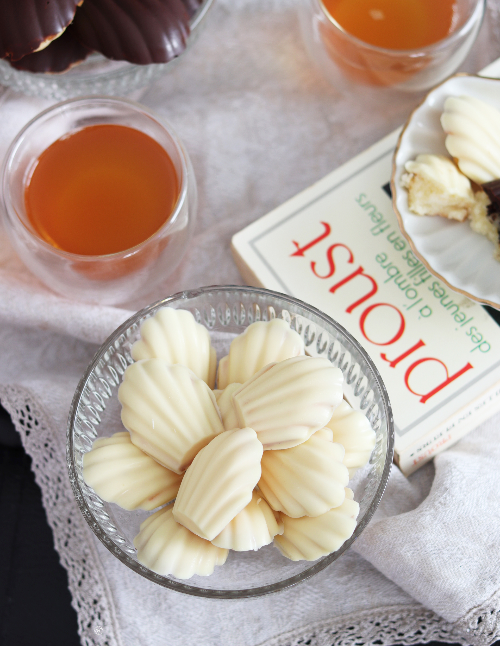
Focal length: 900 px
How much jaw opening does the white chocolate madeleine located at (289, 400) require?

2.9 centimetres

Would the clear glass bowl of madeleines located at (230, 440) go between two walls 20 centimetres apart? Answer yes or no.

yes

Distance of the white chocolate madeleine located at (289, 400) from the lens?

31.8 centimetres

